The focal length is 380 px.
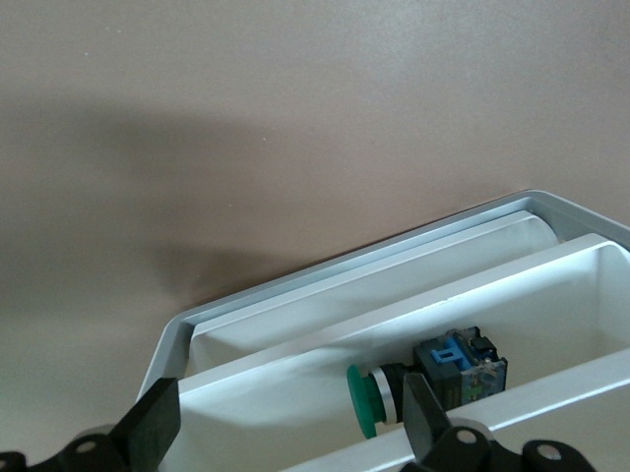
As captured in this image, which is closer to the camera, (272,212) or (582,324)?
(582,324)

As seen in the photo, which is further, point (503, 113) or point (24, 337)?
point (24, 337)

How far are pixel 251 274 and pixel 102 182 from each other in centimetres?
11.5

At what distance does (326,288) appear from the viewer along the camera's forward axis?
0.26 metres

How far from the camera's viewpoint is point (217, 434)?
0.21 meters

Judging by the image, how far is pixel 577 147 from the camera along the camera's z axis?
26.4 centimetres

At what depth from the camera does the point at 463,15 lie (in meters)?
0.22

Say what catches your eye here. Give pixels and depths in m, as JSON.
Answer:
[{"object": "drawer", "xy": [296, 394], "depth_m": 0.205}, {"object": "green-capped button", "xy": [369, 398], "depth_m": 0.188}]

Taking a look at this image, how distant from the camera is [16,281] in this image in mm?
265

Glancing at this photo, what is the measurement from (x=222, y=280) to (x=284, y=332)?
0.202 feet

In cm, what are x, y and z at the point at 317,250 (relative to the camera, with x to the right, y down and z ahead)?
(0.0, 0.7, 27.9)

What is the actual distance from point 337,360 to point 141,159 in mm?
170

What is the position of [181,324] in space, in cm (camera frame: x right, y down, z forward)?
(-9.7, 6.0, 27.1)

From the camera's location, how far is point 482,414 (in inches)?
5.67

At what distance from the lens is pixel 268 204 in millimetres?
259

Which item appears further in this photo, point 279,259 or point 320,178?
point 279,259

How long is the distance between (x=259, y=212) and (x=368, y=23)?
134 mm

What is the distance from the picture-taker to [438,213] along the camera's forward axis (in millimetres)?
276
